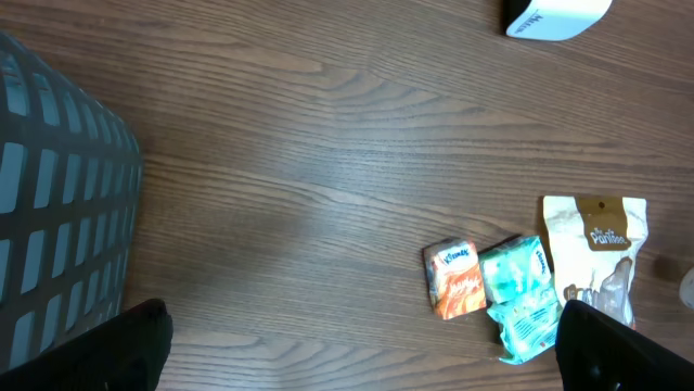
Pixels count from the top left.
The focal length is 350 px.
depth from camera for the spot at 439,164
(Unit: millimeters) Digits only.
388
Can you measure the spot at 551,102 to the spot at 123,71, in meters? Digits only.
0.458
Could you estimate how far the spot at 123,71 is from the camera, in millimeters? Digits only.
321
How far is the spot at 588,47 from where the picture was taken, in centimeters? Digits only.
42.3
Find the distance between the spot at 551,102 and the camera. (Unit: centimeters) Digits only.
41.5
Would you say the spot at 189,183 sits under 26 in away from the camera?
Yes.
